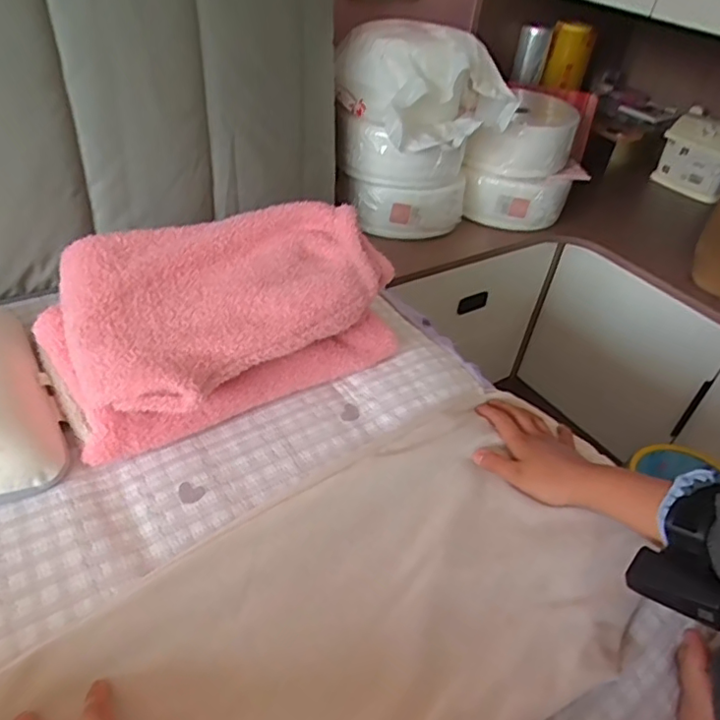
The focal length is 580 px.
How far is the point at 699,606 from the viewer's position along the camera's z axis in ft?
1.392

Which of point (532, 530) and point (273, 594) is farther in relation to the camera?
point (532, 530)

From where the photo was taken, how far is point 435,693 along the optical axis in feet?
1.431

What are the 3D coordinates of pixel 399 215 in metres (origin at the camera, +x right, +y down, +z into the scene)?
(0.076, -0.275, 1.109)

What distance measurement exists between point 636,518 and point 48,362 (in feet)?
1.952

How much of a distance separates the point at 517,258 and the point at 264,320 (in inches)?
32.55

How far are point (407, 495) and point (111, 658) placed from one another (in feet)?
0.902

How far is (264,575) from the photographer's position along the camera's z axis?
48.0 centimetres

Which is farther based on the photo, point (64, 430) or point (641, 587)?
point (64, 430)

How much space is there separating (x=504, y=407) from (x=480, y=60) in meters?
0.668

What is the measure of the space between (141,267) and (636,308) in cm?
100.1

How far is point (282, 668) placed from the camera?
1.444 feet

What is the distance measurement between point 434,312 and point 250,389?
32.88 inches

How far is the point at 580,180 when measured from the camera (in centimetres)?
124.7

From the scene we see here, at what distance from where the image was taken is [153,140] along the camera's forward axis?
718 millimetres

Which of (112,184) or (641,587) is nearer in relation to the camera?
(641,587)

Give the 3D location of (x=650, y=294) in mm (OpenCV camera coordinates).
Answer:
(579, -130, 1157)

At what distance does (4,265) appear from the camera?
0.703 m

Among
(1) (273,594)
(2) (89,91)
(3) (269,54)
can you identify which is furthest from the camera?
(3) (269,54)

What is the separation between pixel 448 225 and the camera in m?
1.156

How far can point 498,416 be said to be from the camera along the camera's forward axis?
0.654 m

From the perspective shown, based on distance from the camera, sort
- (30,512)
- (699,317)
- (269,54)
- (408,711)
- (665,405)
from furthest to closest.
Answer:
(665,405)
(699,317)
(269,54)
(30,512)
(408,711)

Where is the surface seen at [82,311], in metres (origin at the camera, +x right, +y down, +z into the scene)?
(-0.277, -0.049, 0.579)
